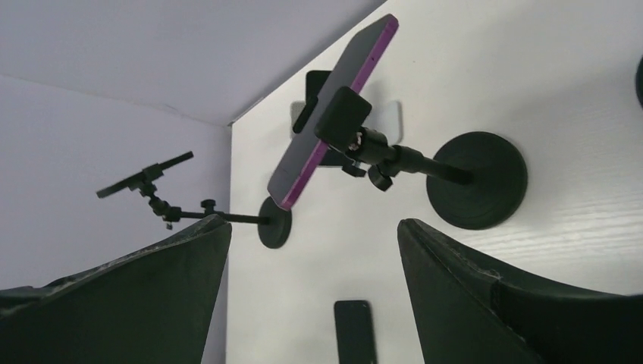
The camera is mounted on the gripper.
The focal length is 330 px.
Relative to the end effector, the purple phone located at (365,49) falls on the right.
